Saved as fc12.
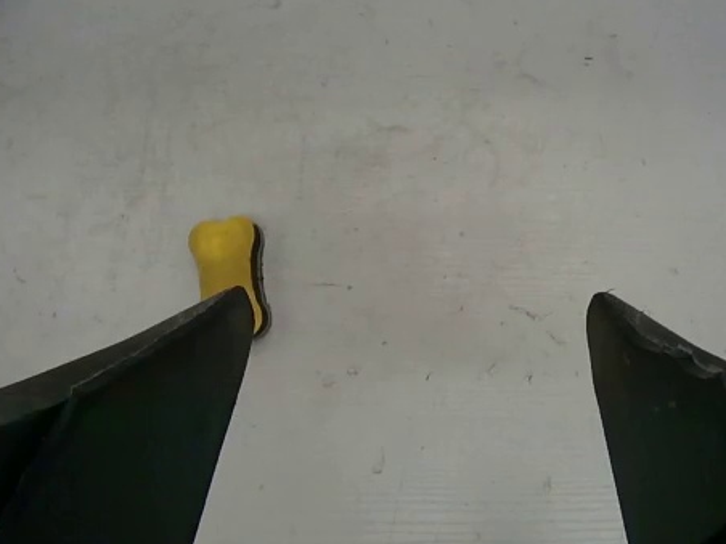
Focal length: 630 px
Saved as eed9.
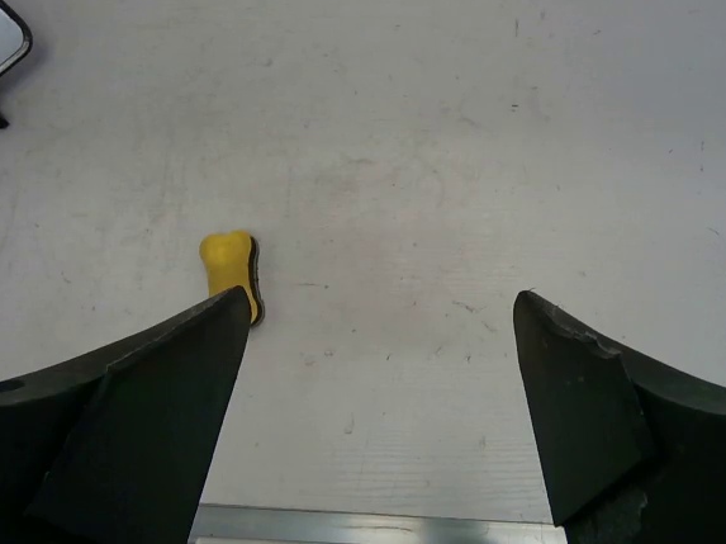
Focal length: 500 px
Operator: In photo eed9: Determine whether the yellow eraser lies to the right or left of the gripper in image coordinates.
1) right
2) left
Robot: 2) left
